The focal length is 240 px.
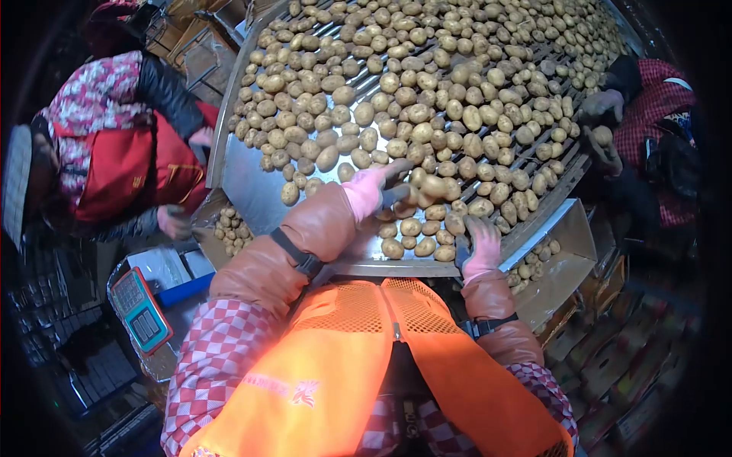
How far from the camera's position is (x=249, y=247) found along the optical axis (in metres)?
0.319

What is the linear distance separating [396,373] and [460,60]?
27.05 inches

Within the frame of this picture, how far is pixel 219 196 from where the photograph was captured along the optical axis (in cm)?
71.9

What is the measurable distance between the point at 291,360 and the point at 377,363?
83 mm

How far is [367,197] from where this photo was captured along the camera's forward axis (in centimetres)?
38.8

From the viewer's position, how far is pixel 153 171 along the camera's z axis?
0.469 metres

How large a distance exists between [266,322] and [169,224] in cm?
56.3

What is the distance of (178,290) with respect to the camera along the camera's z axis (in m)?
0.685

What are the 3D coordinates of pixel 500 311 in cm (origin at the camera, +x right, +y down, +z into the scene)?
(27.2, 17.4, 36.5)

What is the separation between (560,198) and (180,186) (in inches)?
43.19

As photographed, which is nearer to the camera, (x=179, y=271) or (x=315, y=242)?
(x=315, y=242)

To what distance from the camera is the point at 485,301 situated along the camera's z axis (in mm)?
387

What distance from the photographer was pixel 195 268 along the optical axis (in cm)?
79.7

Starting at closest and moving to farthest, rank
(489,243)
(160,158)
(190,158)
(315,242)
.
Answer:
1. (315,242)
2. (489,243)
3. (160,158)
4. (190,158)

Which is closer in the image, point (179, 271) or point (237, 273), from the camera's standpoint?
point (237, 273)

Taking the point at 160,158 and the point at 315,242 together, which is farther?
the point at 160,158

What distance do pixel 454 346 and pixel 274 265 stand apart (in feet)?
0.839

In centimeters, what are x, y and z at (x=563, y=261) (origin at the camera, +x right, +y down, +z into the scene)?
(72.6, 14.5, 58.4)

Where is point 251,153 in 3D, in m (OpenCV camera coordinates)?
(-0.290, -0.183, 0.577)

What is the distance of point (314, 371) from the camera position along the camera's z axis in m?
0.177

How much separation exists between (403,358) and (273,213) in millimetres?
486

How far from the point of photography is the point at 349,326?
0.893 ft

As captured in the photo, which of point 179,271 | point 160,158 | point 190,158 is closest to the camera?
point 160,158
